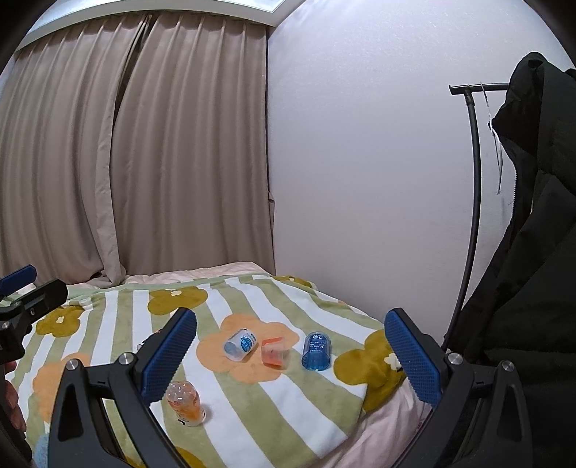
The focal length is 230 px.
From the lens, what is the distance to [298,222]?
1.046 meters

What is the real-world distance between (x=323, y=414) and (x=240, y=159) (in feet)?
3.866

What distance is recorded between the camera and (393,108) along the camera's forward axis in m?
0.564

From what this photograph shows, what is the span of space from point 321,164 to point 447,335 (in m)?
0.749

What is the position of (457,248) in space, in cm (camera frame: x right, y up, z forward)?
(44.3, -3.2, 46.0)

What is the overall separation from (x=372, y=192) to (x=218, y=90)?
1.046 meters

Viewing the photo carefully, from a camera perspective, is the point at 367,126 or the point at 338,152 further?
the point at 338,152

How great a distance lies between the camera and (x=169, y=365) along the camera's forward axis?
7.4 cm

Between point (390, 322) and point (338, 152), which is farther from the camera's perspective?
point (338, 152)

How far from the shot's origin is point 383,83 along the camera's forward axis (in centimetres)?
56.8

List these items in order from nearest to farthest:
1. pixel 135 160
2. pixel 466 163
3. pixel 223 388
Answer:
pixel 223 388, pixel 466 163, pixel 135 160

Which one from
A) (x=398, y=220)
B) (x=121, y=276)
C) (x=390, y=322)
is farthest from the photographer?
(x=121, y=276)

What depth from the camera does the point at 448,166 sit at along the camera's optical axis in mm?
457

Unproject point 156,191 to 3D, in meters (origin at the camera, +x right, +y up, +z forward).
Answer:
(-0.694, 0.230, 1.026)

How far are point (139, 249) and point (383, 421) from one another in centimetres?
123.8

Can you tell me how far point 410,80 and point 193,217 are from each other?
115.0cm

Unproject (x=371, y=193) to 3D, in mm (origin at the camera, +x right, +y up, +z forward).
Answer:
(272, 135, 693)

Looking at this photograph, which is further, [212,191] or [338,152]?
[212,191]

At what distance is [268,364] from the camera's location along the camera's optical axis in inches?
17.08

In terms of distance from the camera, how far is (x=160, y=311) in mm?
625

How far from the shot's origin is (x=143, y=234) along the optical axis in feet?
3.282

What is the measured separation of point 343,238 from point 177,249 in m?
0.847

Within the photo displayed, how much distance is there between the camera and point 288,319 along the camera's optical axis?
61.0 centimetres
